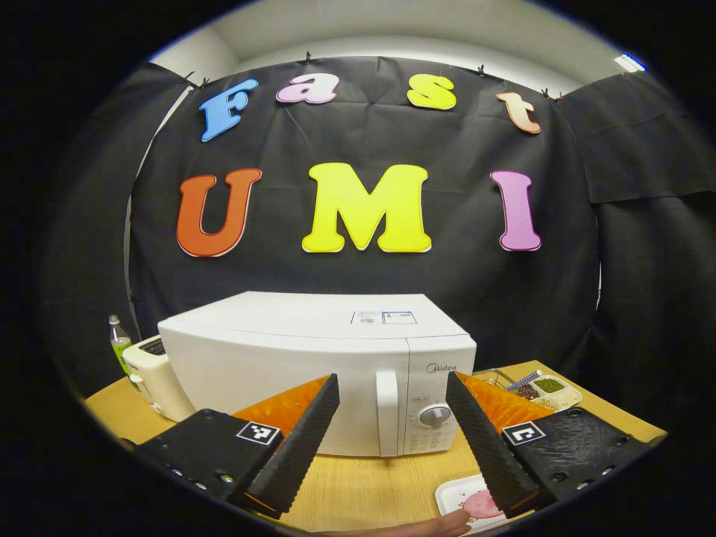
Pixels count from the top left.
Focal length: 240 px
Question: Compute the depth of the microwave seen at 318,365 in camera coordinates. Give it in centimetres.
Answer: 23.0

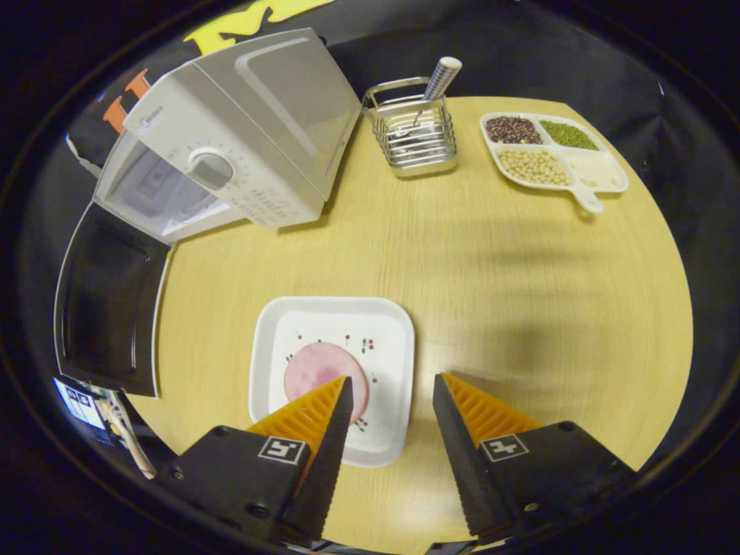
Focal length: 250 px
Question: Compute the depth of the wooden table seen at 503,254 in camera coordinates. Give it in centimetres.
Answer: 18.3

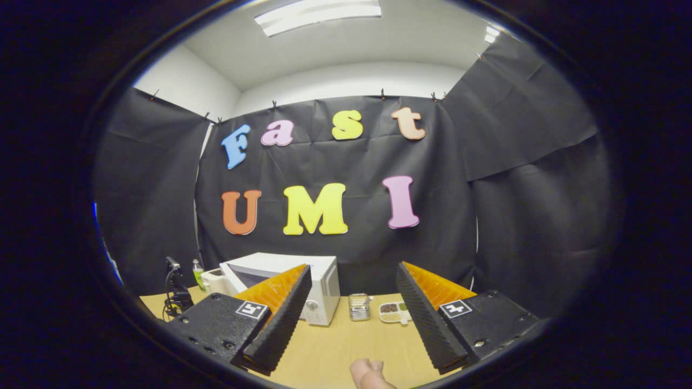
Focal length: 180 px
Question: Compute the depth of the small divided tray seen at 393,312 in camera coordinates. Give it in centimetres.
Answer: 53.1

